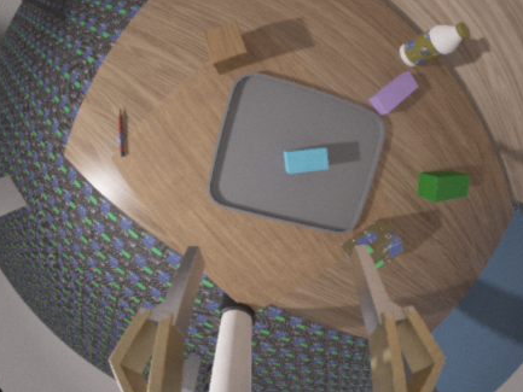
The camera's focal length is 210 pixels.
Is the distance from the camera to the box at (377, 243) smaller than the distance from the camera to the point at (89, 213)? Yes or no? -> Yes
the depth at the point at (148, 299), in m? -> 1.428
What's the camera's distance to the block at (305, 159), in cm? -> 33.8
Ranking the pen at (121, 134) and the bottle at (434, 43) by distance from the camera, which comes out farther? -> pen
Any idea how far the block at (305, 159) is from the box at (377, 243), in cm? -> 20.9
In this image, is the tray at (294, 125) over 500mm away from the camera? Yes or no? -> No
